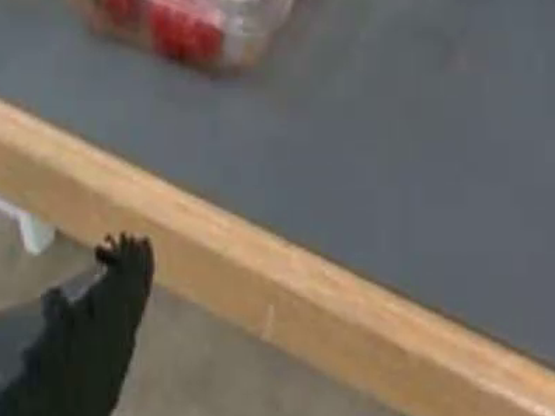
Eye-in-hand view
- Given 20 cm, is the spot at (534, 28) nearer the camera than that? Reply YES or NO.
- NO
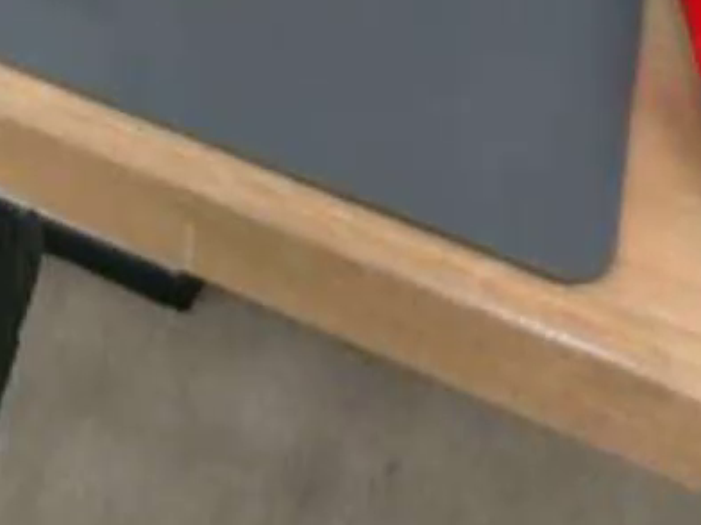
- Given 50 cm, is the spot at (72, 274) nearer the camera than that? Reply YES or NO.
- NO
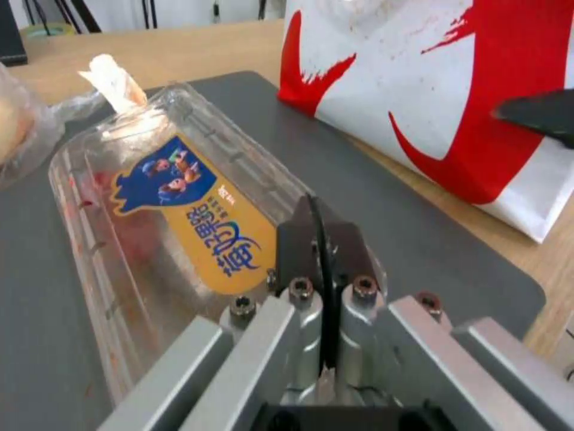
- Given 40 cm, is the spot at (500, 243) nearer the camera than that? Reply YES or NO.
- YES
